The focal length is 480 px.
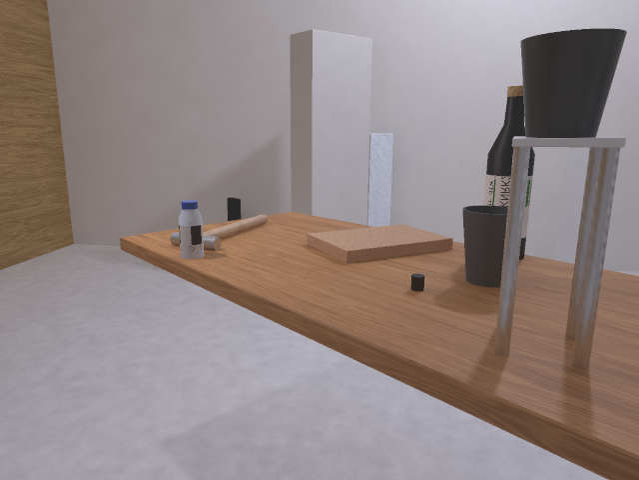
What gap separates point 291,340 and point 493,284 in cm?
156.6

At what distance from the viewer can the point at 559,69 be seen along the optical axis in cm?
45.8

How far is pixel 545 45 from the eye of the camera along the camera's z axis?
1.507 ft

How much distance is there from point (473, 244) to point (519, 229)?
0.248 meters

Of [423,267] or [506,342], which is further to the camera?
[423,267]

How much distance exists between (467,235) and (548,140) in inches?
11.61

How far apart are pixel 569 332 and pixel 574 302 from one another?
0.118 ft

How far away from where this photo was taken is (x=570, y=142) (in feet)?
1.499

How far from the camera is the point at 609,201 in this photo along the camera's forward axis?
0.459 m

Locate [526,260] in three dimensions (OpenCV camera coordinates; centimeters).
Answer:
(36.8, 3.7, 89.6)

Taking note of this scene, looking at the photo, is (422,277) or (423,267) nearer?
(422,277)

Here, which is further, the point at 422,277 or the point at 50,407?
the point at 50,407

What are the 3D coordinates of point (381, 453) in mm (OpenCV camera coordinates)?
(183, 635, 1453)

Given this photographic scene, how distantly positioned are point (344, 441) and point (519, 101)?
3.634 ft

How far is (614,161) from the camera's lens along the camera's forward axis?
451mm

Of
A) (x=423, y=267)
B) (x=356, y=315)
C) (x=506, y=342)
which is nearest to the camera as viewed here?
(x=506, y=342)

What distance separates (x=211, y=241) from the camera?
935 mm

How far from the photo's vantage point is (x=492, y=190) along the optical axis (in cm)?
88.3

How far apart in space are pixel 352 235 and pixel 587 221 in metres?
0.497

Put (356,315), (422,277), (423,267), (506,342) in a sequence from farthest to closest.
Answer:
(423,267), (422,277), (356,315), (506,342)

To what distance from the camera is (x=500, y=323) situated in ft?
1.690

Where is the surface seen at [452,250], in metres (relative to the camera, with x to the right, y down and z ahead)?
(0.257, 0.021, 0.963)

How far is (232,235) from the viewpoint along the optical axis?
108.3 cm
